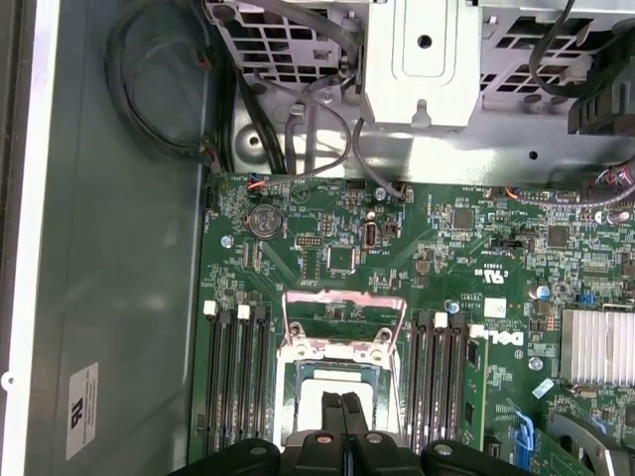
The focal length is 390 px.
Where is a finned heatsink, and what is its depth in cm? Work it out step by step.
Location: (598, 347)
Opposite edges: (597, 383), (599, 312)
Size in pixels = √((599 − 597)² + (383 − 312)²) = 71 px
Actual size ≈ 4.1 cm
Distance = focal length × actual size ÷ size in pixels = 390 × 4.1 ÷ 71 = 22.5 cm
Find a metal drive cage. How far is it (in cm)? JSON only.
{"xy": [417, 60], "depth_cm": 16.5}
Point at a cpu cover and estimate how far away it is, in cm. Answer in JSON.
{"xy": [340, 297], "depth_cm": 24.5}
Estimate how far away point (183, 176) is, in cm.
22.3
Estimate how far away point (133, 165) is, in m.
0.168
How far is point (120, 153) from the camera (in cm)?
15.7
